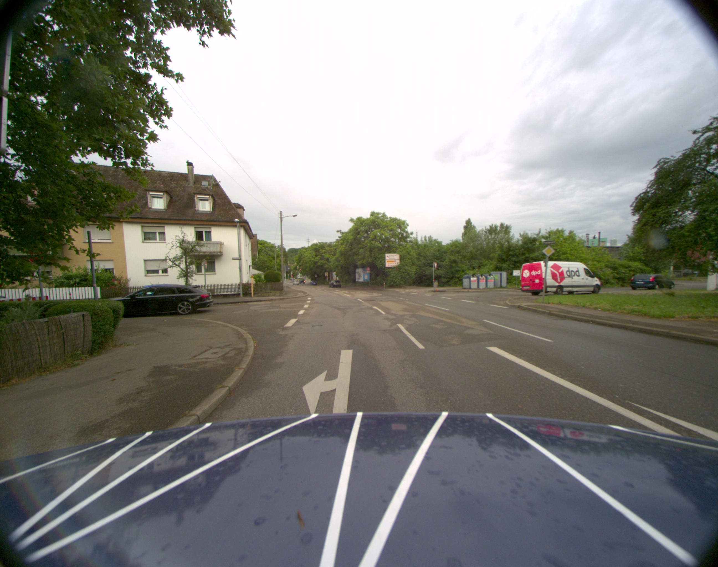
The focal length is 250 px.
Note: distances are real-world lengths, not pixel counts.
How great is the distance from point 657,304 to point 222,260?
2798 cm

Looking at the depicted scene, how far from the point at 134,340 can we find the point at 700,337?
1465cm

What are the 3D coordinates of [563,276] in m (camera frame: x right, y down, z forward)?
(15.02, -0.72, 18.69)

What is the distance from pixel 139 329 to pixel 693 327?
55.7 ft

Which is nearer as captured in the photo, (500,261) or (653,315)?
(653,315)

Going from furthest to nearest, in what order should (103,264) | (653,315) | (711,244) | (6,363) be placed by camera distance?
(103,264)
(711,244)
(653,315)
(6,363)

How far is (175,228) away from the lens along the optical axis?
71.8 ft

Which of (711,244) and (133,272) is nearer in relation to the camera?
(711,244)

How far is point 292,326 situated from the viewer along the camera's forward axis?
31.0 feet

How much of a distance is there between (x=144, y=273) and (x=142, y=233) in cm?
338

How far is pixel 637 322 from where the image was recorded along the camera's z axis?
8.20m

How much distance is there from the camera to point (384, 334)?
309 inches

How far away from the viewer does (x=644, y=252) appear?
12273mm

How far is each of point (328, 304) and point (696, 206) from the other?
17.3 metres

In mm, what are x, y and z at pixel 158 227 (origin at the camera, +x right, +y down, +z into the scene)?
(-17296, -5008, 21572)

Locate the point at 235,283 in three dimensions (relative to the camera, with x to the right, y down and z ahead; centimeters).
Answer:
(-1175, -28, 2374)

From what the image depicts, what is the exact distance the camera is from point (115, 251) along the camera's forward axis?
20.6 m

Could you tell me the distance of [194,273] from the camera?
20.6 meters

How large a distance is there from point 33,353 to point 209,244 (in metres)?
20.2

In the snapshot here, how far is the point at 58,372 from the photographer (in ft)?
14.1

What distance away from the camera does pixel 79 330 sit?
4.74 metres

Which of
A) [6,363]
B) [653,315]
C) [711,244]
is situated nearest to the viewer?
[6,363]

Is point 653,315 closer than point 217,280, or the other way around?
point 653,315
